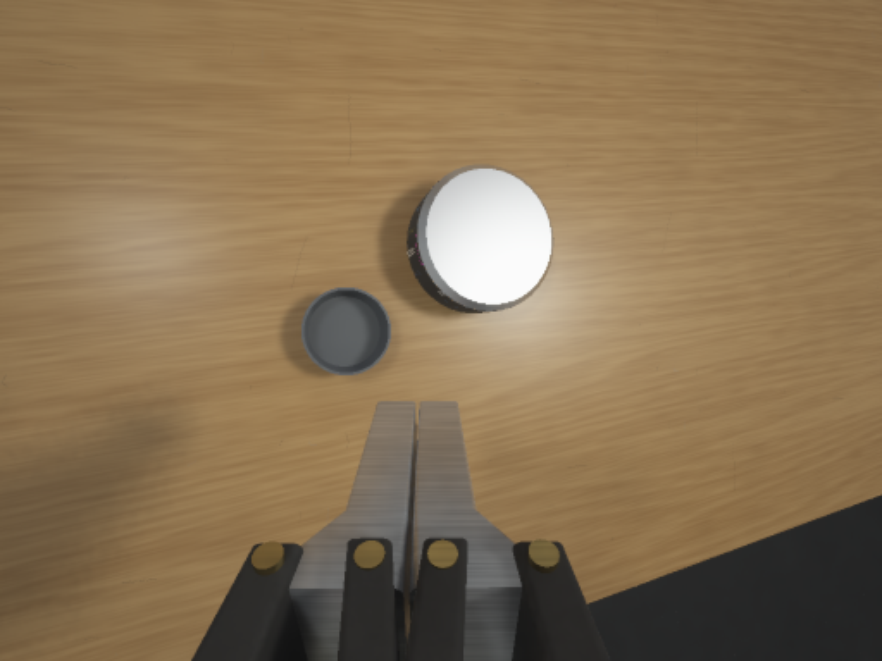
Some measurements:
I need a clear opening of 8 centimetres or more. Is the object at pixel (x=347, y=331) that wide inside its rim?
no
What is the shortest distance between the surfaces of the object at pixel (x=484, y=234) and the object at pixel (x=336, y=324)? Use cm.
3 centimetres
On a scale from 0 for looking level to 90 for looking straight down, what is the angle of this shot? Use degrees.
73 deg
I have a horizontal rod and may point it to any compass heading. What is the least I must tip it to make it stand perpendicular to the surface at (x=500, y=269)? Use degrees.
90 deg
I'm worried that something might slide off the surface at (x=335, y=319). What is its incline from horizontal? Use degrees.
0 deg
